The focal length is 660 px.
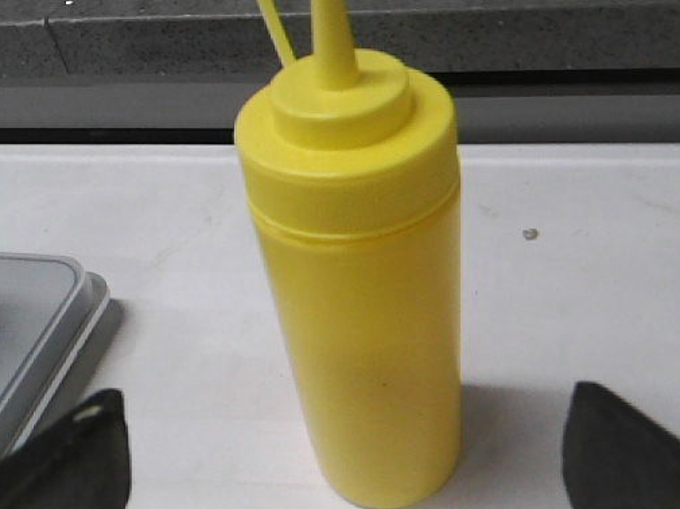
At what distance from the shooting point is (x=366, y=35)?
1.337 feet

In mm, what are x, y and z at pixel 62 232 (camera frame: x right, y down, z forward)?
(-176, -14, 425)

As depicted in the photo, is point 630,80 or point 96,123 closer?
point 630,80

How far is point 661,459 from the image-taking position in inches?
3.40

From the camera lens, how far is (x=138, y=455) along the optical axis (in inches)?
11.66

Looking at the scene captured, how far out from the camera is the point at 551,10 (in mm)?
376

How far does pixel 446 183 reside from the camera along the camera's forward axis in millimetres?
175

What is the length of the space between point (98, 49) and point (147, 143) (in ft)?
0.282

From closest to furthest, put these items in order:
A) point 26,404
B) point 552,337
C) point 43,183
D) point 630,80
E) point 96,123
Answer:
point 26,404
point 552,337
point 630,80
point 43,183
point 96,123

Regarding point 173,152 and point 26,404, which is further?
point 173,152

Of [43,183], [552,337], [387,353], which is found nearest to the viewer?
[387,353]

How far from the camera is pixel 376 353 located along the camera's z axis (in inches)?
7.85

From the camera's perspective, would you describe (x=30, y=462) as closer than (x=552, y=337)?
Yes

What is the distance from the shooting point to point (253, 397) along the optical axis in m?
0.313

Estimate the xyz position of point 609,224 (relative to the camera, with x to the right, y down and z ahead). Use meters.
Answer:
(0.153, -0.017, 0.376)

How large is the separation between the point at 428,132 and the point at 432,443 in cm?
12.6

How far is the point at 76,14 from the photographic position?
437mm

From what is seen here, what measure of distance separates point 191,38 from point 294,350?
0.280 metres

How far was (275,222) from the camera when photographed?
0.573ft

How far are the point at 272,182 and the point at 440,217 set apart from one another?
4.6cm

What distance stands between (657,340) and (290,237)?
218mm

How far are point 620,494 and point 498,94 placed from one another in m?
0.377

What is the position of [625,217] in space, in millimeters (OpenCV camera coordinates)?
(163, -21, 378)
